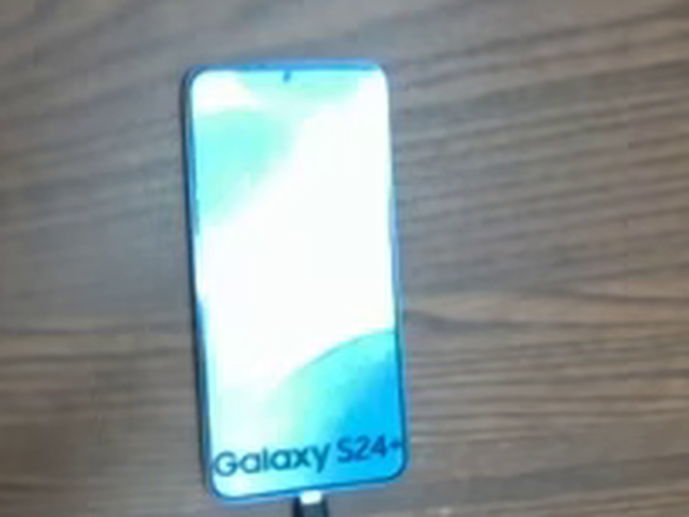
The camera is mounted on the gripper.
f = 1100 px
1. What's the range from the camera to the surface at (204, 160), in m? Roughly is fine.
Roughly 0.40 m
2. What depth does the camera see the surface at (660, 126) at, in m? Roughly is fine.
Roughly 0.45 m
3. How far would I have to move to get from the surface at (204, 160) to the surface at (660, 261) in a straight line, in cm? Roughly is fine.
Roughly 19 cm
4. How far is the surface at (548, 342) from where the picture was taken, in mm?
Roughly 443 mm
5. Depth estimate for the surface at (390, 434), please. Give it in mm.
Roughly 418 mm
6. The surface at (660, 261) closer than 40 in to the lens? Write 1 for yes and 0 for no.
1
